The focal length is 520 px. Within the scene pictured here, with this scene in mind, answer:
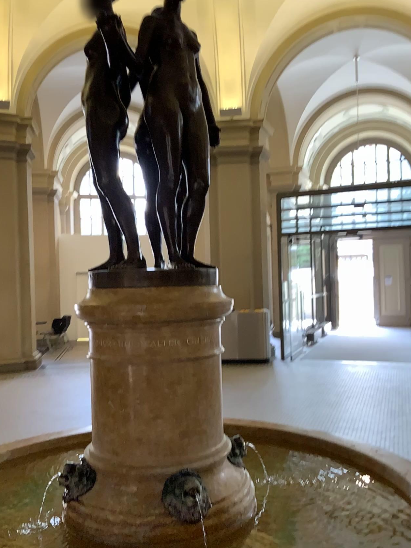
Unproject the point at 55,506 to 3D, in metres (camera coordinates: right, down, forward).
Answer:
(-0.59, 0.92, 2.06)

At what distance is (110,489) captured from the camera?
5.16 ft

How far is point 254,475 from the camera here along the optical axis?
5.96 ft

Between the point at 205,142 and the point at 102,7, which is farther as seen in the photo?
the point at 205,142

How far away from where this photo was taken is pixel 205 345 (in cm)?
166

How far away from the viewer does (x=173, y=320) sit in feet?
5.21

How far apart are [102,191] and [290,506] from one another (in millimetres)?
1247

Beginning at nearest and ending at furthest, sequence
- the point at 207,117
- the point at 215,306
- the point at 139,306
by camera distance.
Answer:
1. the point at 139,306
2. the point at 215,306
3. the point at 207,117

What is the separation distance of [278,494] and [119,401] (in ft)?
2.34

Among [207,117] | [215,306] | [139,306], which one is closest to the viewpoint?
[139,306]

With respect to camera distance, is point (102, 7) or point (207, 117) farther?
point (207, 117)

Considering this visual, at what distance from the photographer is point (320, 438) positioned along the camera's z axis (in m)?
2.30

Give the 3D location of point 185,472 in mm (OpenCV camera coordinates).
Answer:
(-60, 600, 1571)

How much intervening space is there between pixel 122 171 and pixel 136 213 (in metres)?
0.15

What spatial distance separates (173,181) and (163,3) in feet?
1.86

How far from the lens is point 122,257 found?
5.68 ft

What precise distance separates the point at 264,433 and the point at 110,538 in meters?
1.02

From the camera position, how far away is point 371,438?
238cm

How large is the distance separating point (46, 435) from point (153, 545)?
1165mm

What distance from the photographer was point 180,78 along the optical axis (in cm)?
164

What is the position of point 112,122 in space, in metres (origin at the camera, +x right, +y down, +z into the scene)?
(-0.30, -0.49, 1.69)

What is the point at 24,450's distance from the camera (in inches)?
93.1
